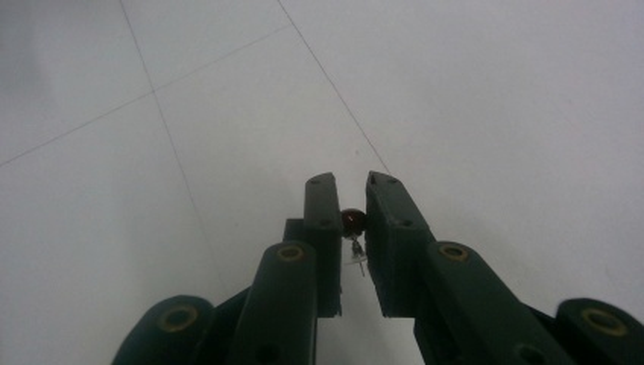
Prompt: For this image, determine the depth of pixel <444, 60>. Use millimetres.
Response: 173

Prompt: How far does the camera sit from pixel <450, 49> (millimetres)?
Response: 174

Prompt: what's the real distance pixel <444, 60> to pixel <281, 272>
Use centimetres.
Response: 15.3

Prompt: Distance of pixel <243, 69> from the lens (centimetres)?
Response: 18.7

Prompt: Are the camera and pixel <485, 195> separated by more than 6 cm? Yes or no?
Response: yes

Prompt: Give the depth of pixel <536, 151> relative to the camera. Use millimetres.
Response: 150

